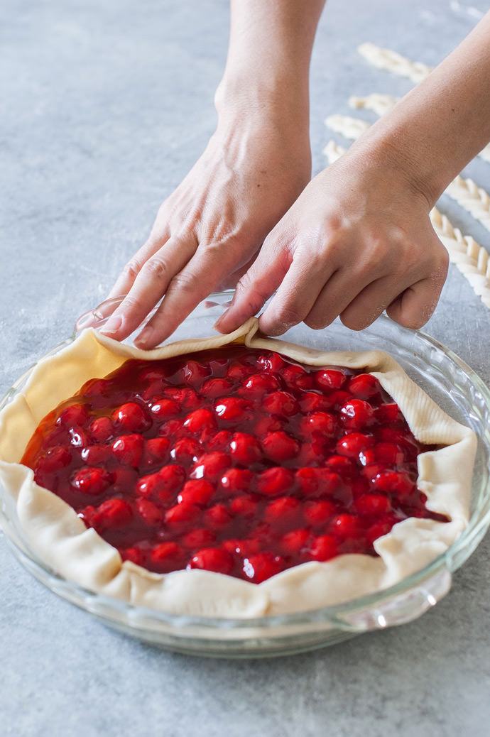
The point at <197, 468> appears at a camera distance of 55.5 cm.
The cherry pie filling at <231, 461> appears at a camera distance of 55.9 cm.
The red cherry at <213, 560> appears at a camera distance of 51.5 cm.
